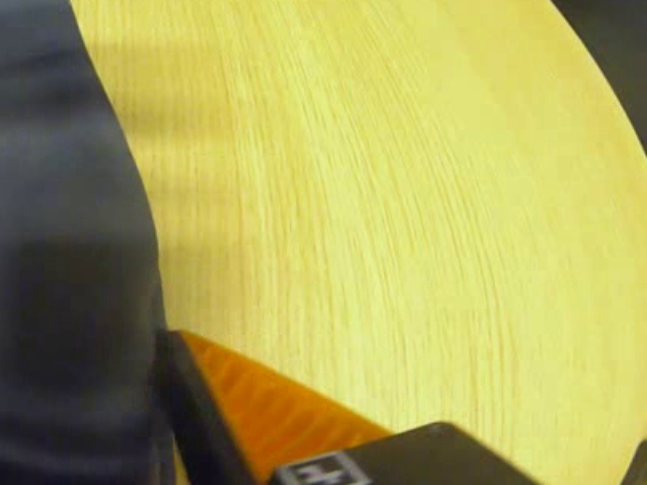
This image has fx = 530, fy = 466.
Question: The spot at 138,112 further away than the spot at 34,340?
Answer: yes

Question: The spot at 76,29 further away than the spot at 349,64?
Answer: no

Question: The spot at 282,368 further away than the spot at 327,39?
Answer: no

